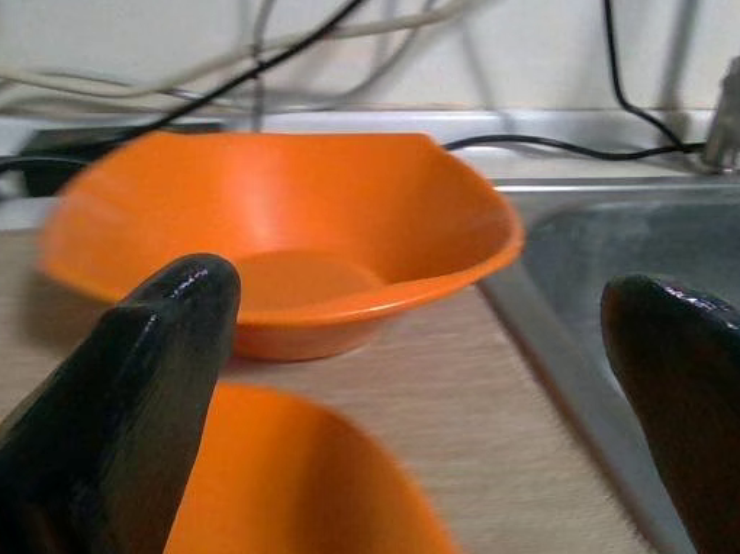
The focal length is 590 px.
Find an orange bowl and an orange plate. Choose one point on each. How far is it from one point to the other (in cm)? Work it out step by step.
Orange bowl: at (346, 229), depth: about 32.1 cm
Orange plate: at (298, 502), depth: about 16.6 cm
Difference across the image: about 8.0 cm
Depth difference = 32.1 - 16.6 = 15.5 cm
Total distance = sqrt(difference across the image^2 + depth difference^2) = sqrt(8.0^2 + 15.5^2) = 17.4 cm
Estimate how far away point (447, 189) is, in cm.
29.8
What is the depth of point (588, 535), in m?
0.17
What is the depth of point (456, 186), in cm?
29.5
